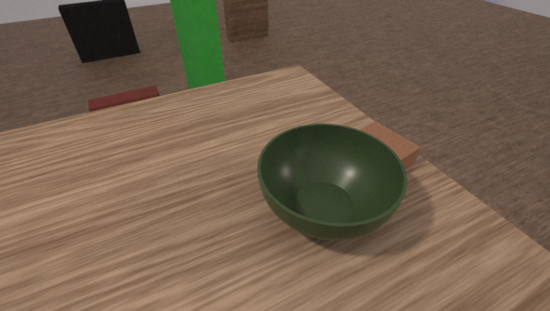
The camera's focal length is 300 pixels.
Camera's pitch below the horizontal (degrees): 41
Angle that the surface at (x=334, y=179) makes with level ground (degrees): 33
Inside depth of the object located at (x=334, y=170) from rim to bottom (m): 0.056
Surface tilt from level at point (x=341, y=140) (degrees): 76
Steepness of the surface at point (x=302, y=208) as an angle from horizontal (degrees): 0
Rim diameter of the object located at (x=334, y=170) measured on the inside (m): 0.136
